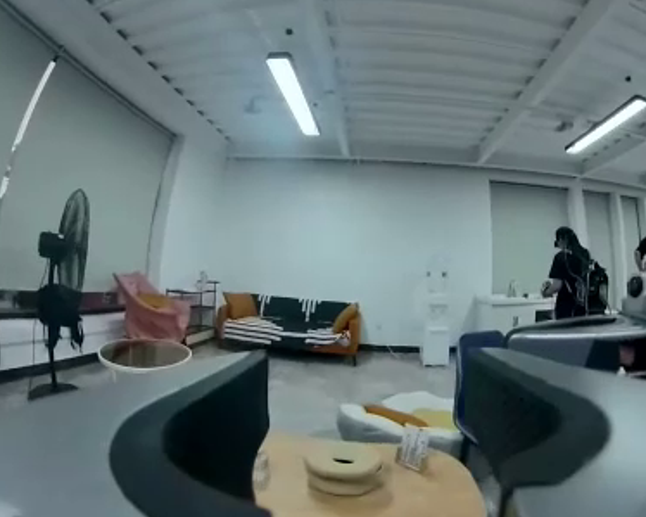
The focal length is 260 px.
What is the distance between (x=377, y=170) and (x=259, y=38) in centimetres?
242.1

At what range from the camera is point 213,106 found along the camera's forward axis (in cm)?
292.9

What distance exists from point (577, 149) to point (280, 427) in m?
4.04

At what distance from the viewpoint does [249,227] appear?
3.95 m

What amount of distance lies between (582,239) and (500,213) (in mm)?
1599

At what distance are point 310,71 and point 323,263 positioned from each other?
2453 mm

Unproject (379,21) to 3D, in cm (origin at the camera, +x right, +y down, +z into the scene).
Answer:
(35.0, -177.8, 145.4)

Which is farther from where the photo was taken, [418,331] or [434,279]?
[418,331]

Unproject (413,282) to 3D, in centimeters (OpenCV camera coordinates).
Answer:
(125.3, 35.9, 348.2)

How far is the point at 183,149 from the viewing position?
10.132ft

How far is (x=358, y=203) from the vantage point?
3.70m

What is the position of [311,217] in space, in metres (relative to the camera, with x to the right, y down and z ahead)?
(-0.174, -0.607, 3.810)

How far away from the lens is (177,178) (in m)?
3.10

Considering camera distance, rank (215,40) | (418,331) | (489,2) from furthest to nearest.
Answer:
(418,331) > (215,40) > (489,2)

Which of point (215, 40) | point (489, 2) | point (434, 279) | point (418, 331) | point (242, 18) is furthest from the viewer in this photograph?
point (418, 331)

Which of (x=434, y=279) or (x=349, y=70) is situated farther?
(x=434, y=279)

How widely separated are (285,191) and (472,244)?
2.91 m

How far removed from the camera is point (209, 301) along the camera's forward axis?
147.02 inches

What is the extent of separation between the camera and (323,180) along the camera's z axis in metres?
3.82

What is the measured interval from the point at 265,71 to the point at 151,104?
1350mm

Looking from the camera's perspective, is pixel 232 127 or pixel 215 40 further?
pixel 232 127

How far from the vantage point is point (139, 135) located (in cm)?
258.8

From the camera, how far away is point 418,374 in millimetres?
2695
